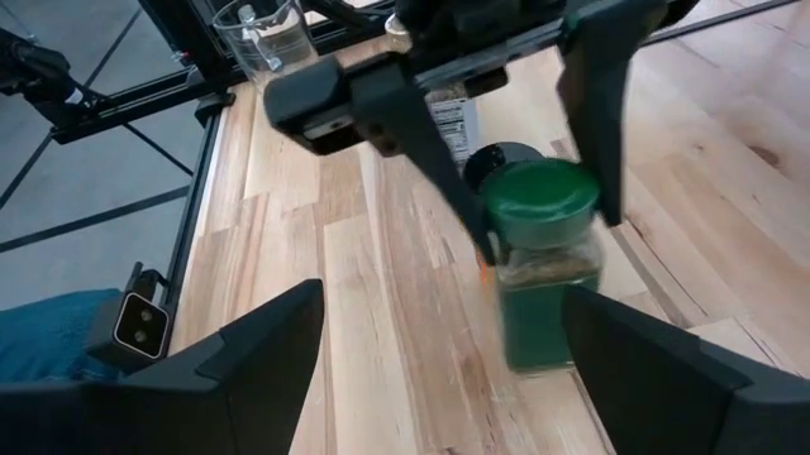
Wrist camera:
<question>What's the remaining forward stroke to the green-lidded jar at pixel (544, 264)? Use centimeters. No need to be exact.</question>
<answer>Roughly 5 centimeters ahead of the tips.</answer>
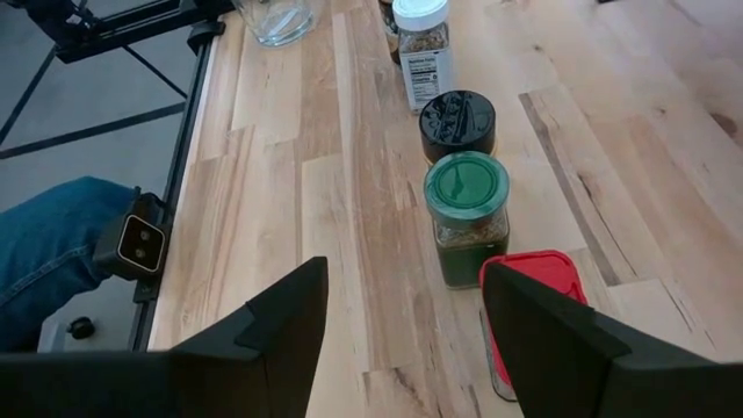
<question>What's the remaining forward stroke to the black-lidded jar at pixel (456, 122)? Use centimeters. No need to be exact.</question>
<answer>Roughly 13 centimeters ahead of the tips.</answer>
